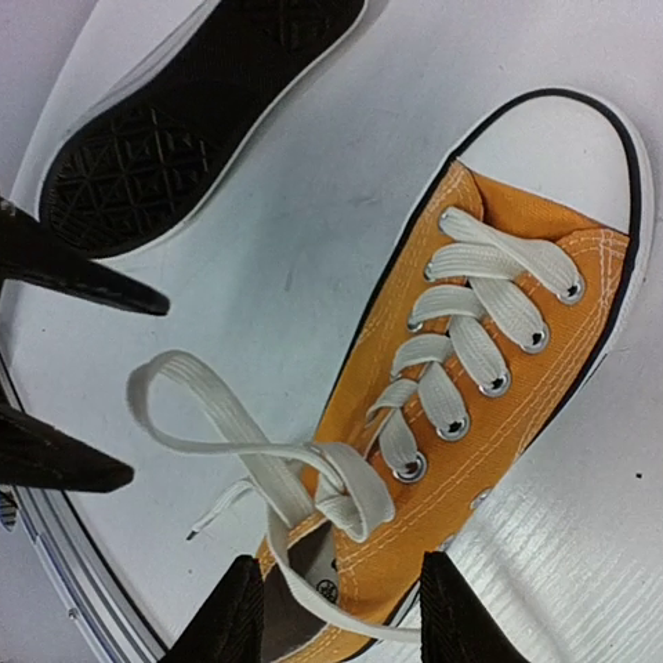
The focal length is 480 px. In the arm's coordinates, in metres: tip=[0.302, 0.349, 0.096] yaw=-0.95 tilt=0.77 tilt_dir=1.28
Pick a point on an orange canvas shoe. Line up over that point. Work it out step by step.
Orange canvas shoe: pixel (500, 303)
Where the gripper would land: (421, 525)
Offset right in the image ≈ 0.023 m
Offset up in the image ≈ 0.063 m
Image right, in the arm's axes = (cos(yaw), sin(yaw)) = (cos(-0.95), sin(-0.95)) = (0.582, -0.813)
Image up, in the arm's axes = (-sin(yaw), cos(yaw)) = (0.813, 0.582)
Move = offset right × image right + offset up × image up = 0.023 × (0.582, -0.813) + 0.063 × (0.813, 0.582) = (0.065, 0.018) m
New position = tip + move = (0.302, 0.349) + (0.065, 0.018) = (0.367, 0.367) m
Length of the move = √(0.065² + 0.018²) = 0.067 m
Lined up already (within 0.02 m)? 0.067 ≥ 0.02, so no
